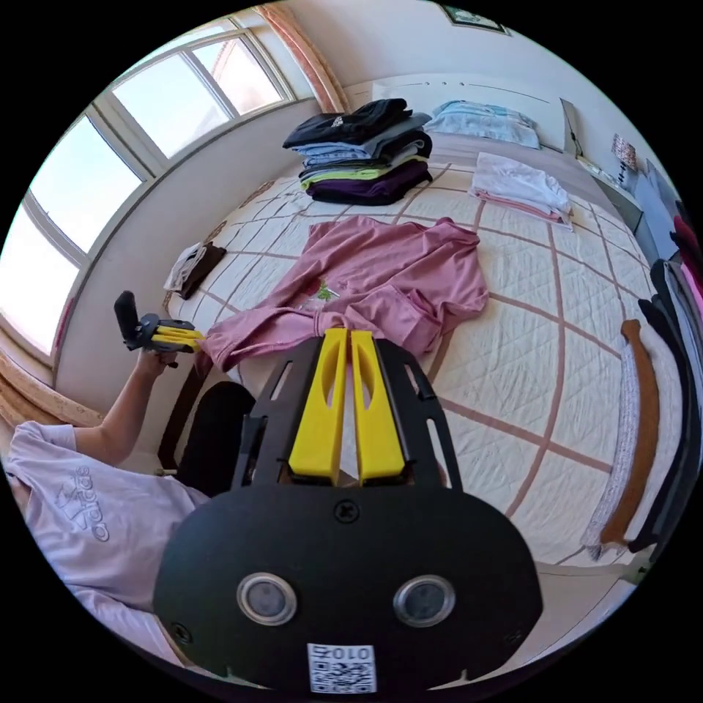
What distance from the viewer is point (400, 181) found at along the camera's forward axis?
440mm

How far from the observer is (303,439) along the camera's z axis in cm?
6.7

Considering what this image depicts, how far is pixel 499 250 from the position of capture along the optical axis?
0.31 m

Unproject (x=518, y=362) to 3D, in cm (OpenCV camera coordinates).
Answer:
(23.4, 0.5, 23.5)

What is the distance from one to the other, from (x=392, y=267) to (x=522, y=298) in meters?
0.24

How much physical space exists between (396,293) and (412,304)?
3.4cm

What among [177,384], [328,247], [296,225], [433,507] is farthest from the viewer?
[177,384]

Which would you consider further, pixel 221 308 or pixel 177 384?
pixel 177 384

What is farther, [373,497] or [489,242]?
[489,242]

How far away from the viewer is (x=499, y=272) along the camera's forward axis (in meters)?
0.29

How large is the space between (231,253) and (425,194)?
28.44 inches

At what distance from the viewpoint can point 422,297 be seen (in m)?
0.28

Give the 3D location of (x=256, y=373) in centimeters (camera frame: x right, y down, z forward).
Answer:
(-19.3, 2.9, 39.1)

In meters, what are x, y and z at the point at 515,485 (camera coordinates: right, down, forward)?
(0.207, 0.160, 0.182)

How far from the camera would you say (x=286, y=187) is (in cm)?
80.5

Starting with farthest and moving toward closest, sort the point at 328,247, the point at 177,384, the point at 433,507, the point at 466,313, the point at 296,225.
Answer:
1. the point at 177,384
2. the point at 296,225
3. the point at 328,247
4. the point at 466,313
5. the point at 433,507

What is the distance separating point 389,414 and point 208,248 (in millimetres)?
970

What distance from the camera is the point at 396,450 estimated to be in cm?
6.5

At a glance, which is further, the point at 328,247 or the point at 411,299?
the point at 328,247

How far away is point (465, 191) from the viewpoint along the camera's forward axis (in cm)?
41.4

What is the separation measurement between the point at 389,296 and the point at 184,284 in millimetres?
802

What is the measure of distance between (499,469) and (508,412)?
0.07 m

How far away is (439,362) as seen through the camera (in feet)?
0.90
